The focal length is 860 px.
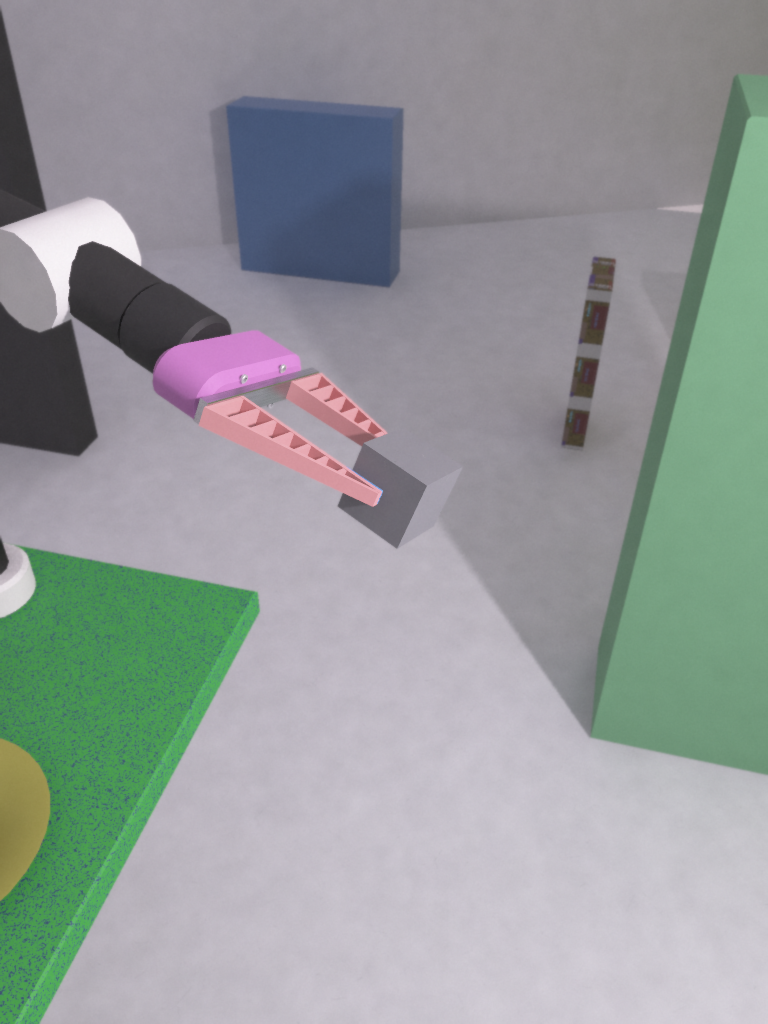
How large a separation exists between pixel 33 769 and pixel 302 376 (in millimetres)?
374

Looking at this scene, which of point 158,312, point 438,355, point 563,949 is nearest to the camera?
point 158,312

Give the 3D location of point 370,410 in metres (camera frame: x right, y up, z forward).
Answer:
(-0.044, 0.334, 2.821)

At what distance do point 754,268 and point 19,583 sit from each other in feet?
3.246

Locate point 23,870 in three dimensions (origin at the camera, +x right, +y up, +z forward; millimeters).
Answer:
(-241, -240, 573)

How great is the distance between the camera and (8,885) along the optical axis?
22.23 inches

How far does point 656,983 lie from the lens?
4.604 feet

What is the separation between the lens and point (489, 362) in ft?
10.158

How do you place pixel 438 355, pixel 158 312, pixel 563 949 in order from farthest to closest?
pixel 438 355, pixel 563 949, pixel 158 312

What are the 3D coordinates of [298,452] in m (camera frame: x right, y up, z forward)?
(-0.042, 0.029, 0.416)

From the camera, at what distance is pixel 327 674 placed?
191.9 centimetres

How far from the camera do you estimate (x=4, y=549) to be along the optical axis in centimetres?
77.8

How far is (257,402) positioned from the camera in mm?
458

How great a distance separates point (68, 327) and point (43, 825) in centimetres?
206.9

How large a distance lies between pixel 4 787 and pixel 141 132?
3.557 meters

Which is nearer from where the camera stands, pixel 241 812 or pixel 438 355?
pixel 241 812

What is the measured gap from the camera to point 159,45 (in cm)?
343.6

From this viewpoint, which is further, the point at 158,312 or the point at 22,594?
the point at 22,594

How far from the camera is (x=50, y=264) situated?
46.9cm

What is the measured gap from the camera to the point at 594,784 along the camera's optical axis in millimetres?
1701

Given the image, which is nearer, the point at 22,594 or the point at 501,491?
the point at 22,594

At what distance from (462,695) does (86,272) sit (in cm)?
153.7

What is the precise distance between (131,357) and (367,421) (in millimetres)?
137
